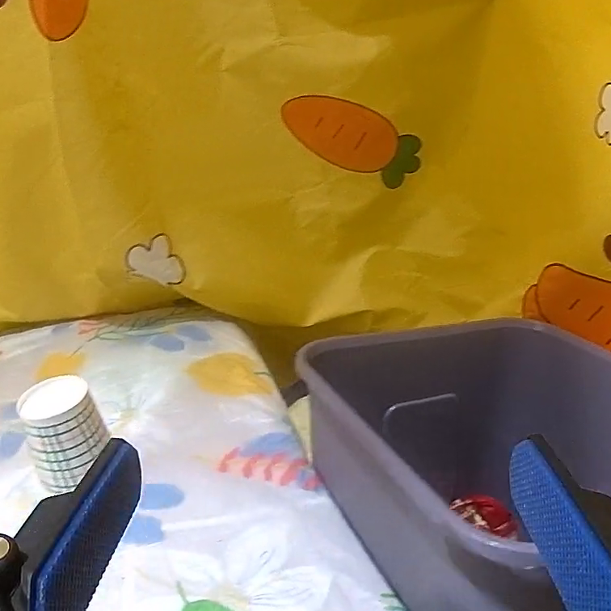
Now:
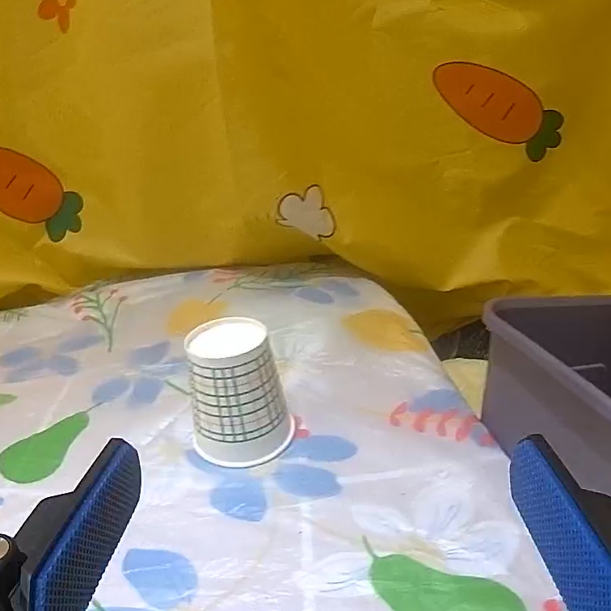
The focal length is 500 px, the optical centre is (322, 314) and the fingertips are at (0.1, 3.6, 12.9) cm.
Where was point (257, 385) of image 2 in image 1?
[80, 441]
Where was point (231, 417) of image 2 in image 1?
[62, 471]
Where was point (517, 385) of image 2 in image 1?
[328, 430]
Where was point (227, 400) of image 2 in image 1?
[55, 456]
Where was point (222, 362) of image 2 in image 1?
[46, 421]
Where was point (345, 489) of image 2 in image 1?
[168, 536]
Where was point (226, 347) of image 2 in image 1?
[50, 407]
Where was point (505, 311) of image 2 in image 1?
[320, 355]
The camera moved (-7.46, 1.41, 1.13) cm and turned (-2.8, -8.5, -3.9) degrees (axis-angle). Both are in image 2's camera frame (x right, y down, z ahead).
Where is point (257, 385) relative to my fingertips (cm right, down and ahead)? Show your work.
Match in image 1: (80, 441)
Lens distortion: too large to triangulate
Estimated depth ≈ 29.1 cm
Right of the camera = (x − centre x) × depth ÷ focal length = (257 − 322) × 29.1 ÷ 500 = -3.8 cm
Down from the camera = (y − centre y) × depth ÷ focal length = (385 − 314) × 29.1 ÷ 500 = 4.1 cm
From the fingertips = (right, down, depth) − fingertips = (-3.8, 4.1, 29.1) − (0.1, 3.6, 12.9) = (-3.9, 0.5, 16.2) cm
Between the fingers? no
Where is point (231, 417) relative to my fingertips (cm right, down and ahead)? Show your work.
Match in image 1: (62, 471)
Lens distortion: too large to triangulate
Estimated depth ≈ 29.2 cm
Right of the camera ≈ -5.5 cm
Down from the camera ≈ 6.1 cm
From the fingertips = (right, down, depth) − fingertips = (-5.5, 6.1, 29.2) − (0.1, 3.6, 12.9) = (-5.6, 2.5, 16.3) cm
Between the fingers? no
